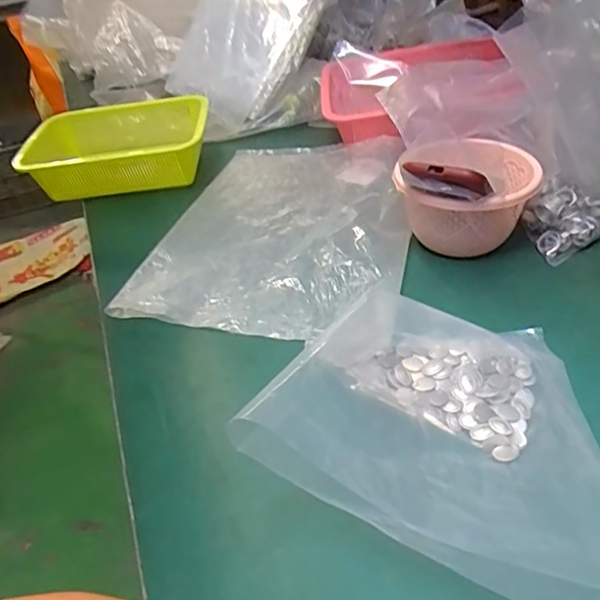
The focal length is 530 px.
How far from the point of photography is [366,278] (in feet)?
1.816

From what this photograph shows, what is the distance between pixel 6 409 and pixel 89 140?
925 millimetres

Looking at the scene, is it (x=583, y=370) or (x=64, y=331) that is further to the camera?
(x=64, y=331)

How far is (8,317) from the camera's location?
1.796m

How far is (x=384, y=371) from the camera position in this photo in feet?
1.519

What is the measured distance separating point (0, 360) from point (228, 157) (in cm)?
124.6

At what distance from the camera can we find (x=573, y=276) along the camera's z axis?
0.546m

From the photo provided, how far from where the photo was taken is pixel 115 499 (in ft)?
4.073

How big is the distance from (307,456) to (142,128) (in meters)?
0.801

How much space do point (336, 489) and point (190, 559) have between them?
162mm

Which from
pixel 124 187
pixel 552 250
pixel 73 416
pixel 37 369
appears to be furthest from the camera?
pixel 37 369

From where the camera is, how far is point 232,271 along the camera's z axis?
609 mm

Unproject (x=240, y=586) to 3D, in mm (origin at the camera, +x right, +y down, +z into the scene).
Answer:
(-38, 185, 342)

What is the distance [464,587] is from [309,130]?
72.5 centimetres

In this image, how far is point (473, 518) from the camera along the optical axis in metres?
0.307

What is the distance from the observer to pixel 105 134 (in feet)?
3.014

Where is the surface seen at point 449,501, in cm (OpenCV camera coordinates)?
(8.9, 12.0, 31.6)

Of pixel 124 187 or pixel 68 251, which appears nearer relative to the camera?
pixel 124 187

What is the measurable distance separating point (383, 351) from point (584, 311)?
0.656ft

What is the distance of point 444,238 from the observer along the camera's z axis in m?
0.566

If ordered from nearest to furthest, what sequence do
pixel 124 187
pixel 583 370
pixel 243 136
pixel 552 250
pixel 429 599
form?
pixel 429 599 → pixel 583 370 → pixel 552 250 → pixel 124 187 → pixel 243 136

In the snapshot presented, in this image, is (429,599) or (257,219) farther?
(257,219)

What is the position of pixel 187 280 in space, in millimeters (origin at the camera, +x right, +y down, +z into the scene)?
(-128, -22, 602)
